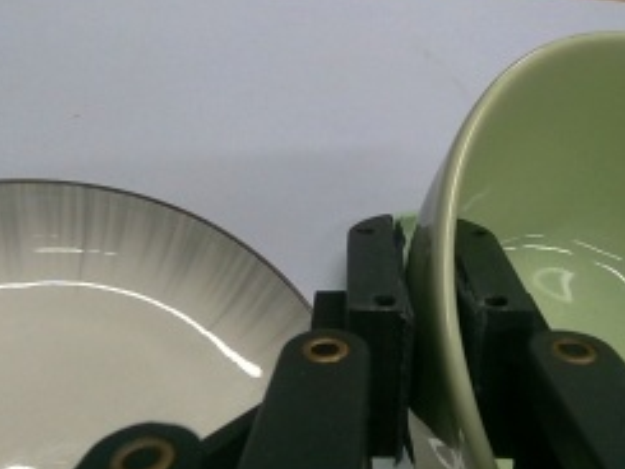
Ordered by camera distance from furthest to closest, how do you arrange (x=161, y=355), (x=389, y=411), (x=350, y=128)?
(x=350, y=128), (x=161, y=355), (x=389, y=411)

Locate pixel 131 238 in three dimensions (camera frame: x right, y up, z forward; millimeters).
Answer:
(-60, -1, 191)

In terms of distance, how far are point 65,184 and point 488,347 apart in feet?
0.51

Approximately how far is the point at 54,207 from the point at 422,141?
19.1 cm

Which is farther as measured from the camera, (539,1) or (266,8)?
(539,1)

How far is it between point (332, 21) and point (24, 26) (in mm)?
173

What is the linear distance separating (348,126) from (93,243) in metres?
0.15

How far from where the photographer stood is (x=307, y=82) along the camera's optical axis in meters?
0.30

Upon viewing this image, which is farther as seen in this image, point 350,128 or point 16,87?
point 350,128

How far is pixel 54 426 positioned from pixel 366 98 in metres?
0.22

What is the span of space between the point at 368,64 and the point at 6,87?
0.19m

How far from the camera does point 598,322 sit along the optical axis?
162mm

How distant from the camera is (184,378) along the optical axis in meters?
0.18

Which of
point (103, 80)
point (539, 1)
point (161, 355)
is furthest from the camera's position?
point (539, 1)

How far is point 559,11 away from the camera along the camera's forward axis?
18.48 inches

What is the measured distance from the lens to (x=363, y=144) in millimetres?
287

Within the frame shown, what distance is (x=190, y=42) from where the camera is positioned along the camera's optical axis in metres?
0.30

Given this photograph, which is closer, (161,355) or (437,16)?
(161,355)

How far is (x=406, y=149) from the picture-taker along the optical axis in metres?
0.29

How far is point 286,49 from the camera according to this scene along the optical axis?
31.7 cm

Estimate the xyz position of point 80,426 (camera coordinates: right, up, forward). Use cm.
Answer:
(-6.8, -5.6, 16.7)

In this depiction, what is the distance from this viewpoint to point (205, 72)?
0.934ft

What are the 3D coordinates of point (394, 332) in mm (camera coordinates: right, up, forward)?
(11, -13, 74)
